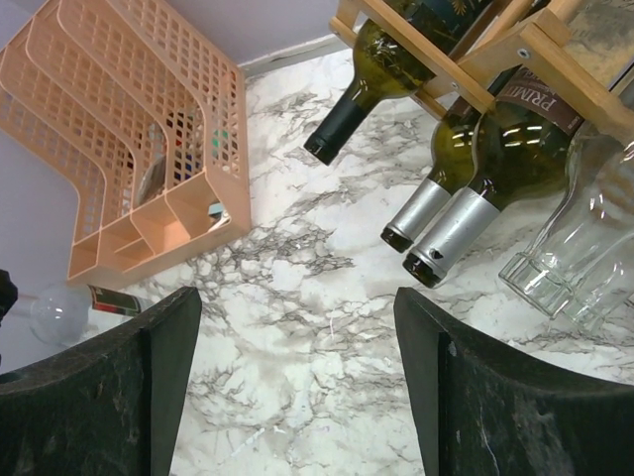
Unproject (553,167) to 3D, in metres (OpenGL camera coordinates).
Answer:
(0.141, 0.042, -0.256)

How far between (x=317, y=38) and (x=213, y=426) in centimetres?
58.5

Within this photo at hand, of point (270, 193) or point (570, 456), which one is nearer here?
point (570, 456)

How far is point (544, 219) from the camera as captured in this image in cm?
40.5

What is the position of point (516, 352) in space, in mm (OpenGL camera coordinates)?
(41, -24, -89)

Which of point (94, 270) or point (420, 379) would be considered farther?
point (94, 270)

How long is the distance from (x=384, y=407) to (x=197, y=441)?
10.68 inches

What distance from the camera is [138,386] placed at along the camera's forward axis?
9.5 centimetres

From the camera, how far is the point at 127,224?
67.8 centimetres

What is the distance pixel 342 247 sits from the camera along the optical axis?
1.718ft

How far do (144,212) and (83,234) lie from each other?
0.177 metres

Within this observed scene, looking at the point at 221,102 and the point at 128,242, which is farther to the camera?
the point at 128,242

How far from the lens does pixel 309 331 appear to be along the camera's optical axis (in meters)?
0.512

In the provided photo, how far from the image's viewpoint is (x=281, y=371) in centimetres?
51.6

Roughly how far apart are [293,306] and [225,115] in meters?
0.324

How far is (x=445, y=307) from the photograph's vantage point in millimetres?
432

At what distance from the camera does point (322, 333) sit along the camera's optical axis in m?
0.501

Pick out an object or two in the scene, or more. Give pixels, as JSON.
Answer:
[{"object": "clear glass bottle", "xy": [625, 208]}]
